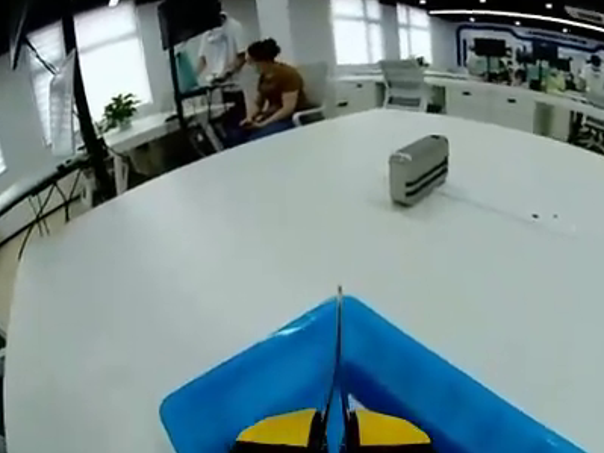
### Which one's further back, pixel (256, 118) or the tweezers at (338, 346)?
The more distant is pixel (256, 118).

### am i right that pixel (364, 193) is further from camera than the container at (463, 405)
Yep.

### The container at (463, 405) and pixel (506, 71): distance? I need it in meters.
About 5.942 metres apart.

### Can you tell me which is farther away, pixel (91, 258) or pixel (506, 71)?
Pixel (506, 71), by depth.

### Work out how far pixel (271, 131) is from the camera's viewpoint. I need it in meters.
Somewhere near 1.929 metres.

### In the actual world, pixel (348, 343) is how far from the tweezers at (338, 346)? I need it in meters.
roughly 0.007 metres

